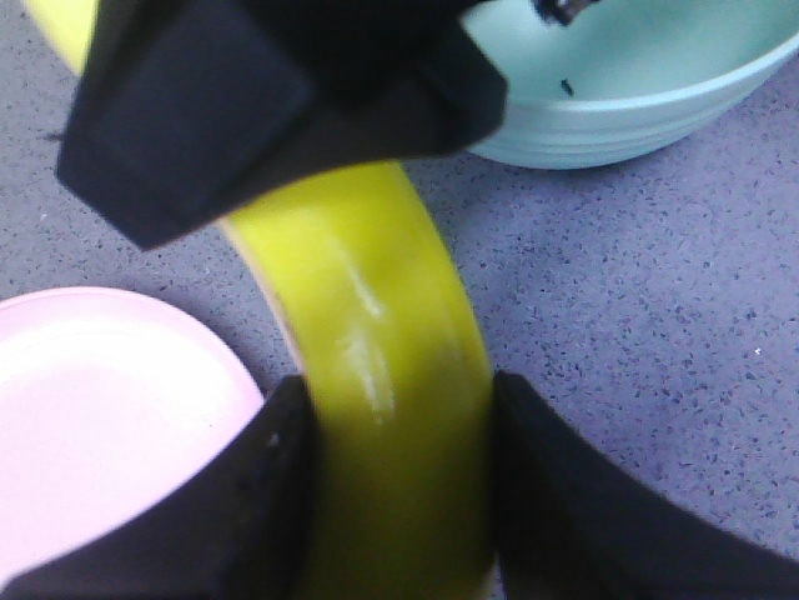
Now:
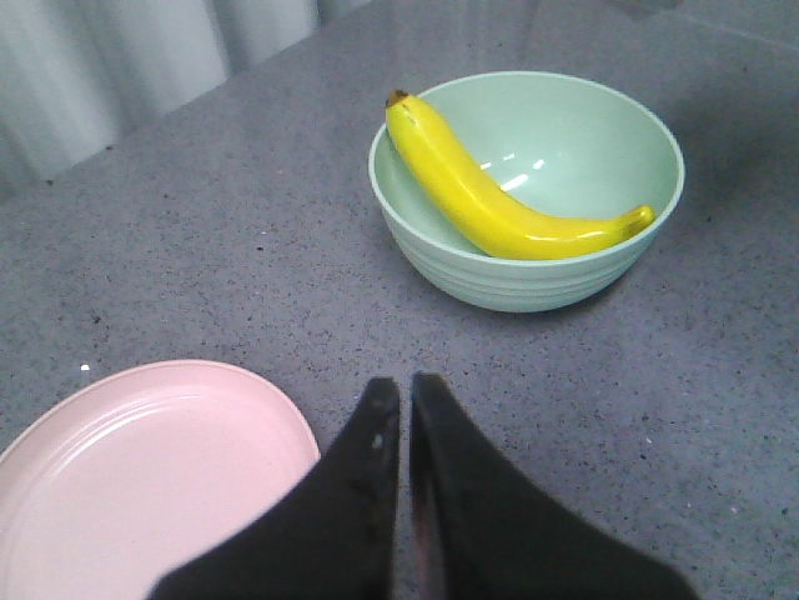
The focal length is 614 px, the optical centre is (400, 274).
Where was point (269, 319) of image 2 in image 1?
hidden
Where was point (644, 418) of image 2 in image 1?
[750, 315]
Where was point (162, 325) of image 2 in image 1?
[41, 222]
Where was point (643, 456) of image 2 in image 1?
[750, 376]
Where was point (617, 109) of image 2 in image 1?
out of view
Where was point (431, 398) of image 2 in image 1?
on the gripper
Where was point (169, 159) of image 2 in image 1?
out of view
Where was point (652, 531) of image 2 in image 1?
[765, 490]
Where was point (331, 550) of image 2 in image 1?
on the gripper
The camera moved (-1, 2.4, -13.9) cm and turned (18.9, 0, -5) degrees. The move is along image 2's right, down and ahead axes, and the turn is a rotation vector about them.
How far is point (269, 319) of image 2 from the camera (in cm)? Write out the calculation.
Match in image 1: hidden, so can't triangulate
Estimated depth ≈ 43.5 cm
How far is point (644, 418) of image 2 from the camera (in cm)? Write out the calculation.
Match in image 1: (750, 315)
Lens distortion: small
Without the rotation = (750, 315) rotated by (-18.9, 0, 5) degrees = (767, 566)
Parallax in y = 566 - 418 = 148 px
Pixels from centre = 566 - 274 = 292 px
Depth = (focal length × move down - pixels from centre × move ahead) / parallax = (614 × 2.4 - 292 × (-13.9)) / 148 = (1473.6 - (-4058.8)) / 148 = 5532.4 / 148 = 37.4 cm
